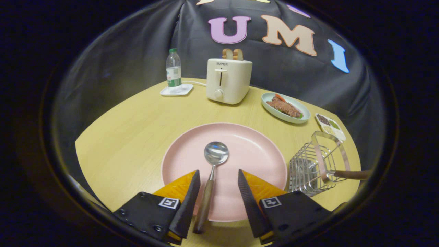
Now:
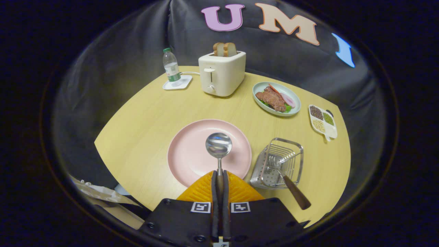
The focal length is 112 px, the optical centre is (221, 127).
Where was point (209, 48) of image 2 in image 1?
hidden
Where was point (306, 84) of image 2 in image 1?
[305, 96]
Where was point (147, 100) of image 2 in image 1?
[141, 104]
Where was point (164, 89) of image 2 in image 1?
[161, 95]
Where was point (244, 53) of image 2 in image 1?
[251, 62]
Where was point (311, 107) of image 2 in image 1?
[318, 115]
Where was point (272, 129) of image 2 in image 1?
[290, 135]
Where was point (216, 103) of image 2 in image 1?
[223, 111]
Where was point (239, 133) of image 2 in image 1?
[261, 138]
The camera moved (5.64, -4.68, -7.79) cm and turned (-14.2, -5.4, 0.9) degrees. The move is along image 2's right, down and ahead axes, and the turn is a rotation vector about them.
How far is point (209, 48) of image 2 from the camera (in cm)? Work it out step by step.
Match in image 1: hidden, so can't triangulate
Estimated depth ≈ 55.0 cm
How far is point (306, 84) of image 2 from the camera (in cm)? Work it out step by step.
Match in image 1: (305, 96)
Lens distortion: too large to triangulate
Estimated depth ≈ 46.8 cm
